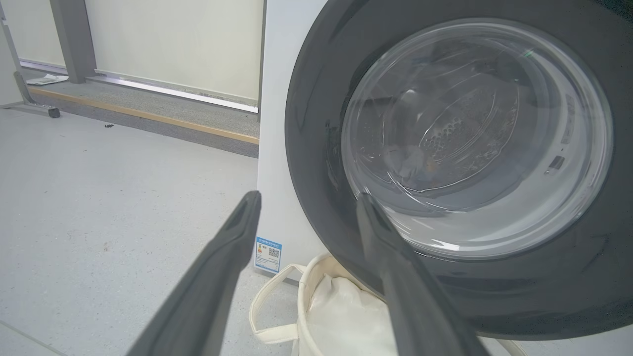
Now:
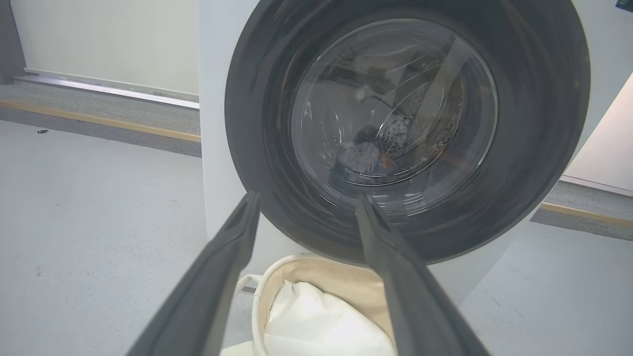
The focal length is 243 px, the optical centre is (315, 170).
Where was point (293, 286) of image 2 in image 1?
[333, 280]
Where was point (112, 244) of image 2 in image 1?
[168, 228]
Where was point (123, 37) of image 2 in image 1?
[181, 44]
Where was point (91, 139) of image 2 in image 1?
[150, 134]
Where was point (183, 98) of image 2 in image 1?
[230, 100]
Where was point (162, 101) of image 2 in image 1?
[212, 102]
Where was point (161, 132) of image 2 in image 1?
[212, 130]
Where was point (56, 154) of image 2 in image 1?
[121, 146]
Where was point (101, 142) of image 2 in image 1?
[158, 137]
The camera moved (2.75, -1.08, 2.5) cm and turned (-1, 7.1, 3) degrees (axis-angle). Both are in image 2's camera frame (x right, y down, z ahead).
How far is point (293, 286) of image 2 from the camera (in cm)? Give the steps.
In image 1: (333, 280)
Lens distortion: small
Without the rotation = (333, 280) rotated by (1, -7.1, -3) degrees = (308, 274)
Disparity in x = 308 - 293 = 15 px
Pixels from centre = 308 - 315 = -7 px
Depth = (focal length * move right - pixels from centre * move ahead) / disparity = (243 * 2.75 - (-7) * 2.5) / 15 = (668.25 - (-17.5)) / 15 = 685.75 / 15 = 45.7 cm
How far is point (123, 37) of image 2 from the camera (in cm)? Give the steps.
In image 1: (181, 44)
Lens distortion: too large to triangulate
Depth by eye ~ 100.2 cm
